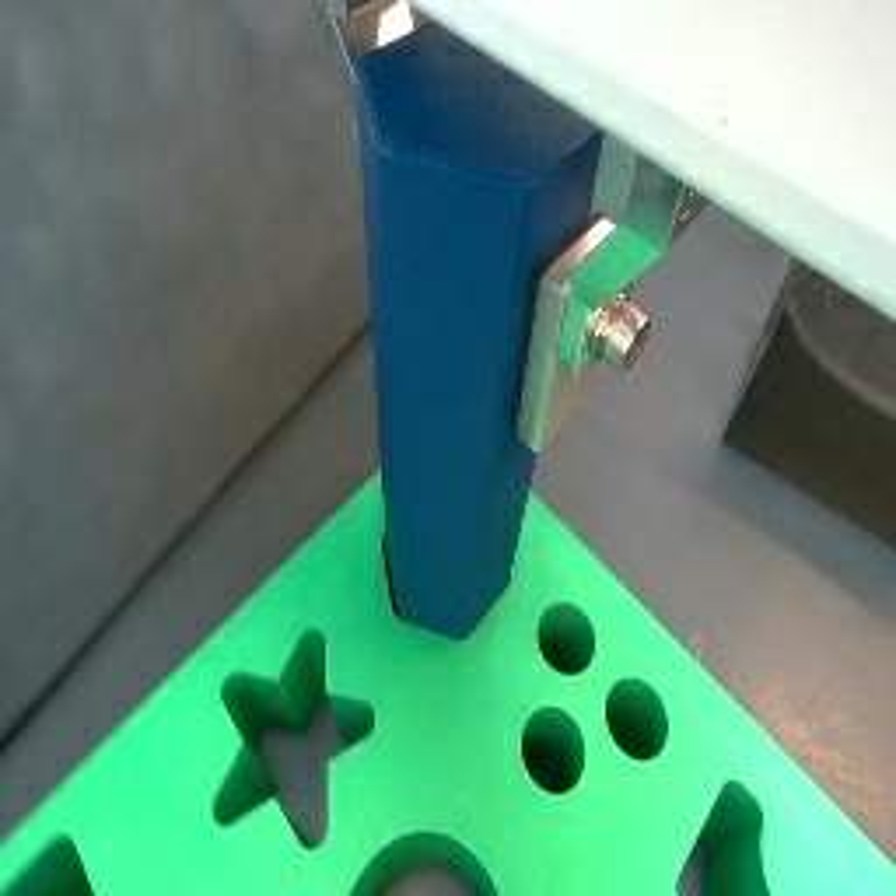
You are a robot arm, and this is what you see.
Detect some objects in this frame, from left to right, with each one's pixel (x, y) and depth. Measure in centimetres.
1. dark gray block: [180, 218], 28.1 cm
2. green shape sorting board: [565, 747], 20.5 cm
3. dark gray block: [817, 407], 26.9 cm

